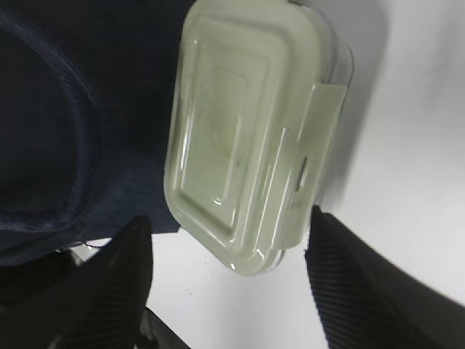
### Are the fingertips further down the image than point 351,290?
no

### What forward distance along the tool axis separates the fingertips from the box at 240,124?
7.5 centimetres

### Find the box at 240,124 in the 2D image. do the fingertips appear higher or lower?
lower

